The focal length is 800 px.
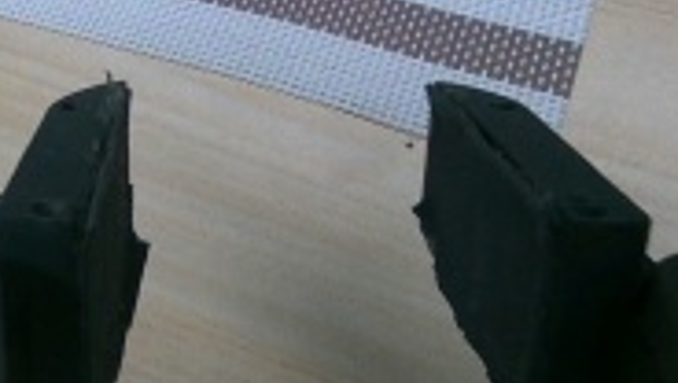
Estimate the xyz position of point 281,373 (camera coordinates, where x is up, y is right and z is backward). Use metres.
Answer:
(-0.029, -0.010, -0.132)

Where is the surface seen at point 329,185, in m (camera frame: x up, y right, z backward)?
(0.001, -0.002, -0.143)

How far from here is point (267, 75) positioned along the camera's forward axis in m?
0.151

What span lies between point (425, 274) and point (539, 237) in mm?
62

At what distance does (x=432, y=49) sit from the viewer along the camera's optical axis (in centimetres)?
15.1

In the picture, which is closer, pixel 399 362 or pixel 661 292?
pixel 661 292

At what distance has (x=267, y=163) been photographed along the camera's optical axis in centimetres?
14.5

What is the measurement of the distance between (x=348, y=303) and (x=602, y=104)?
0.184ft

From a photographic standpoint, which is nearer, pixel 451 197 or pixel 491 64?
pixel 451 197

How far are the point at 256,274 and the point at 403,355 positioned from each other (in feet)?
0.088

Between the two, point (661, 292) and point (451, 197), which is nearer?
point (661, 292)

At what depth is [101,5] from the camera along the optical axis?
0.520ft

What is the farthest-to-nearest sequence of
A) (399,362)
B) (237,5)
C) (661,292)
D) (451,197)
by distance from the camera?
(237,5), (399,362), (451,197), (661,292)

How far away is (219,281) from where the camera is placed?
0.453 ft

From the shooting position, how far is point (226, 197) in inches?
5.63

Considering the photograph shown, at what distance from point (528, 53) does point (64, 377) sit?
0.106 metres

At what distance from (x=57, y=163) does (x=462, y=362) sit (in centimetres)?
7.8

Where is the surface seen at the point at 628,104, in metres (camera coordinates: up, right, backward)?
(0.015, 0.049, -0.146)

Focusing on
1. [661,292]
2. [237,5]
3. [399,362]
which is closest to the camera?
[661,292]

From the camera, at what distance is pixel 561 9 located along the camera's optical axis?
0.153 m

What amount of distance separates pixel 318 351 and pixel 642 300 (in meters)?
0.066

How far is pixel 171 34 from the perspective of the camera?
6.10 inches

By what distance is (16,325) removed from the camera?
0.071 m
